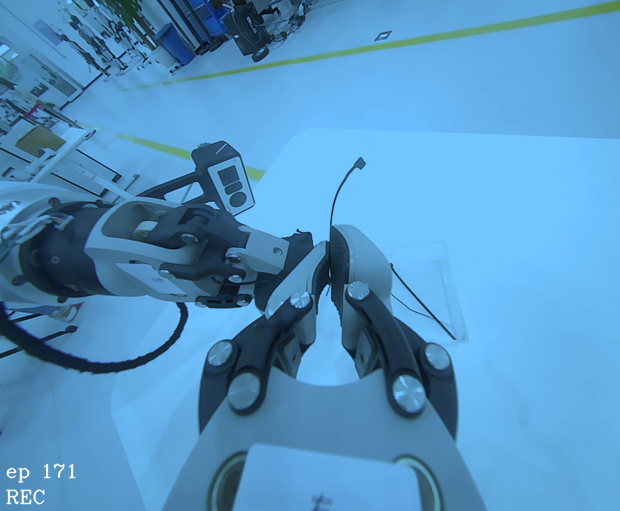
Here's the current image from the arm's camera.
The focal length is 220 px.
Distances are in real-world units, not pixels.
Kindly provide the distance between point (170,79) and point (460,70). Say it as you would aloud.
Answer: Five hundred four centimetres
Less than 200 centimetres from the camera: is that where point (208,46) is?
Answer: No
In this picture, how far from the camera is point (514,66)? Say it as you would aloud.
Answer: One hundred twenty centimetres
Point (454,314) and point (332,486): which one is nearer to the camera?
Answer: Point (332,486)
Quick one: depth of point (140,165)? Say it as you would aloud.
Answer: Two hundred seventy-two centimetres
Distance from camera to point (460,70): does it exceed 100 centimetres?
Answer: Yes
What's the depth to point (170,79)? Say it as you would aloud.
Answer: Four hundred five centimetres
